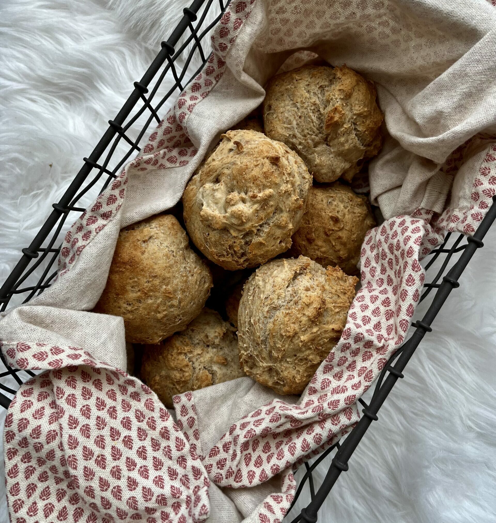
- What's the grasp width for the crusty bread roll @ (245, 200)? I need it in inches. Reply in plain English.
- From the image, the width of the crusty bread roll @ (245, 200) is estimated at 3.3 inches.
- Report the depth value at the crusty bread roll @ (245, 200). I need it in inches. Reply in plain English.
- The image puts the crusty bread roll @ (245, 200) at a depth of 17.9 inches.
